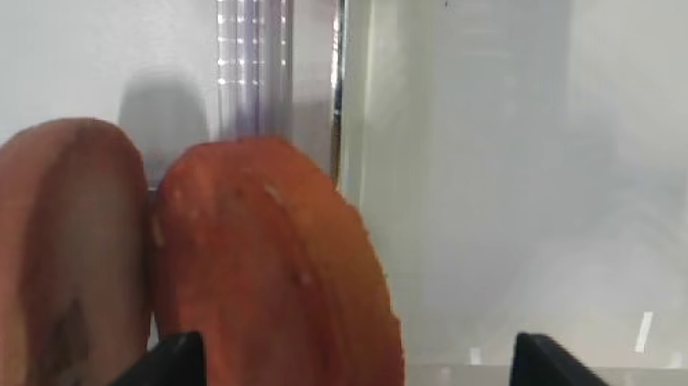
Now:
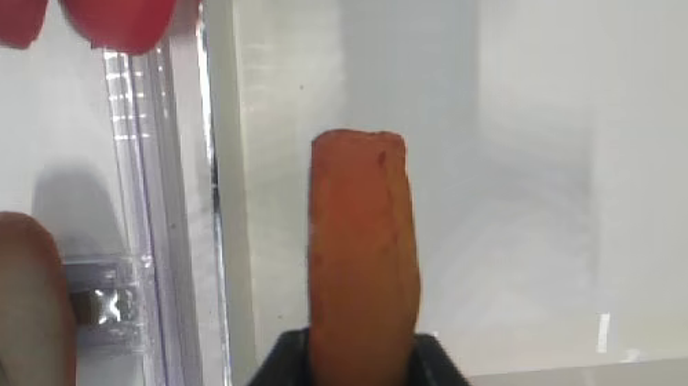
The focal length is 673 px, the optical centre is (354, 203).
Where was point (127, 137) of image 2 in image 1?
[234, 43]
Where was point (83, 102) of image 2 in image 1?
[187, 0]
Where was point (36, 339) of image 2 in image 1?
[116, 275]
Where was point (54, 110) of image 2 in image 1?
[153, 6]
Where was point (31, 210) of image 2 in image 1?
[118, 123]
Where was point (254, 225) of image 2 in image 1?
[368, 168]
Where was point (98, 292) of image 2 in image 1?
hidden
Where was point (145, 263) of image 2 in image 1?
hidden
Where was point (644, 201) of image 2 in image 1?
out of view
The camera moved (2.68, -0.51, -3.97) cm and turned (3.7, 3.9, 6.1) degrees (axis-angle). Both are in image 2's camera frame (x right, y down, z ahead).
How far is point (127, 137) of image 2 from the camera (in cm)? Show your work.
Same point in image 1: (234, 43)
Lens distortion: small
With the camera's turn undone = (234, 43) rotated by (-3.7, -3.9, -6.1) degrees = (174, 102)
Shift in x = 174 - 127 = 47 px
Pixels from centre = 174 - 354 = -180 px
Depth = (focal length × move right - pixels from centre × move ahead) / shift = (673 × 2.68 - (-180) × (-3.97)) / 47 = (1803.64 - 714.6) / 47 = 1089.04 / 47 = 23.2 cm
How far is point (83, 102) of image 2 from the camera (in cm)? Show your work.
Same point in image 1: (187, 0)
Lens distortion: small
With the camera's turn undone = (187, 0) rotated by (-3.7, -3.9, -6.1) degrees = (122, 64)
Shift in x = 122 - 83 = 39 px
Pixels from centre = 122 - 354 = -232 px
Depth = (focal length × move right - pixels from centre × move ahead) / shift = (673 × 2.68 - (-232) × (-3.97)) / 39 = (1803.64 - 921.04) / 39 = 882.6 / 39 = 22.6 cm
